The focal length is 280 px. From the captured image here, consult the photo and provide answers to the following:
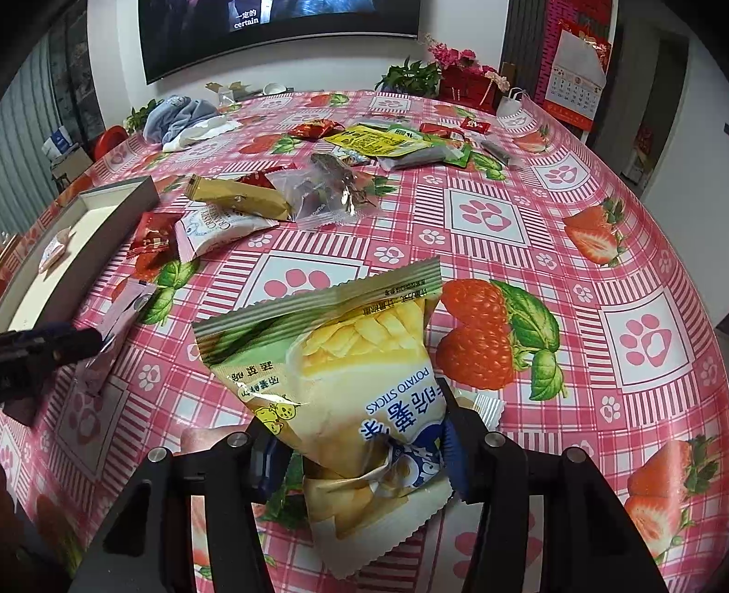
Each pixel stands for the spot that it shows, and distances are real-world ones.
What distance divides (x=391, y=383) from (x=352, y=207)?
0.162 m

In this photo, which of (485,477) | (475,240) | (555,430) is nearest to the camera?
(485,477)

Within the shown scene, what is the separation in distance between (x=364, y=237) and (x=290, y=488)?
0.540 ft

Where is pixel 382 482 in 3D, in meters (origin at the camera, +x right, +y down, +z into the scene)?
(0.006, 0.063, 0.082)

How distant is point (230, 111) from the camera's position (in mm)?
491

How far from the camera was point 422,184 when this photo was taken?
25.5 cm

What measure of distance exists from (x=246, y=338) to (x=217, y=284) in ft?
0.339

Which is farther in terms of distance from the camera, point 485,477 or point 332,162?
point 332,162

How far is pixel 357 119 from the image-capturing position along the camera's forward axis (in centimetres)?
35.8

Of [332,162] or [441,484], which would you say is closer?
[441,484]

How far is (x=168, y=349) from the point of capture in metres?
0.143

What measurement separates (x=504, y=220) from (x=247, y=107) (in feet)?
1.925

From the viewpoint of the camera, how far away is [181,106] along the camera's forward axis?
36.3cm

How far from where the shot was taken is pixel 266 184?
23.0 centimetres

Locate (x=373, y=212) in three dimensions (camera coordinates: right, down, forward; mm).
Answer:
(7, -67, 223)

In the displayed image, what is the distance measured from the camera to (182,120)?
370 millimetres

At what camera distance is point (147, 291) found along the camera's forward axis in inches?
6.47

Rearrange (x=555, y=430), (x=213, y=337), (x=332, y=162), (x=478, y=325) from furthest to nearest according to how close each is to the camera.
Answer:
(x=332, y=162) → (x=478, y=325) → (x=555, y=430) → (x=213, y=337)

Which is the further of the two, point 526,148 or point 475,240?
point 526,148

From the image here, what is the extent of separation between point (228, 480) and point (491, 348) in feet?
0.466

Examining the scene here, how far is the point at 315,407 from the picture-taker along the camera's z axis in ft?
0.251

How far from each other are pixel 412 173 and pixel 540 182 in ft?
0.544

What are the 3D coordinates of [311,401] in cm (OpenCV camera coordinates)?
(-1.5, 3.0, 7.7)
